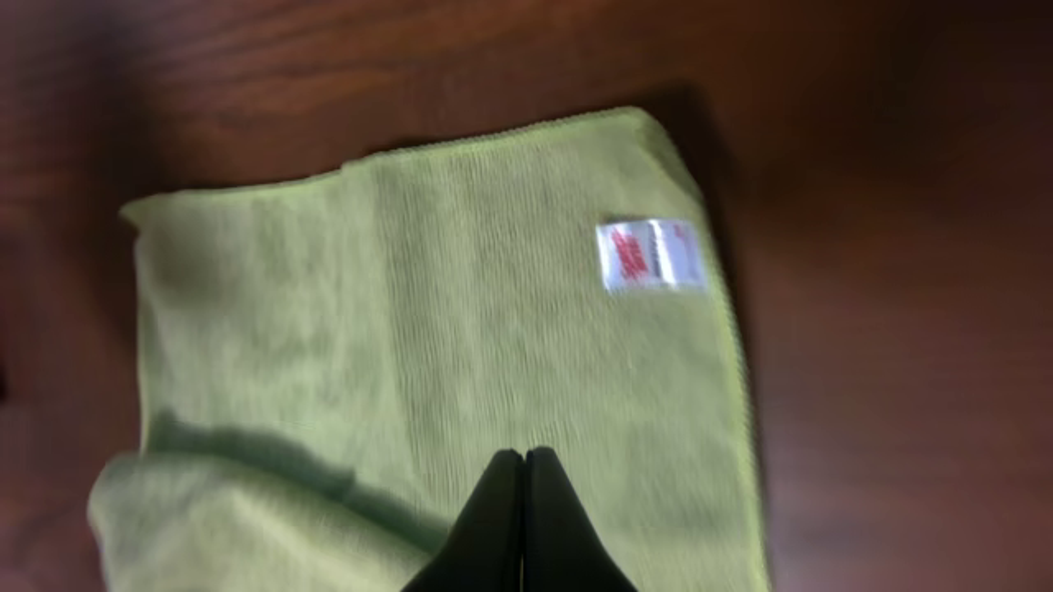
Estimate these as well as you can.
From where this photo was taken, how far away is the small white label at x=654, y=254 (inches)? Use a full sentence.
In this image, the depth of the small white label at x=654, y=254 is roughly 7.1in.
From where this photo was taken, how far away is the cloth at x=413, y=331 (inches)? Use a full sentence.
In this image, the depth of the cloth at x=413, y=331 is roughly 8.7in.
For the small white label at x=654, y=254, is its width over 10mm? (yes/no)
Yes
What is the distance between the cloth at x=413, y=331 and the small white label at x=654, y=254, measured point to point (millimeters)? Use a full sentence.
The small white label at x=654, y=254 lies at a distance from the cloth at x=413, y=331 of about 102mm.
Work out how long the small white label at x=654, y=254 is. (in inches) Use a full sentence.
Measured end to end, the small white label at x=654, y=254 is approximately 1.3in.
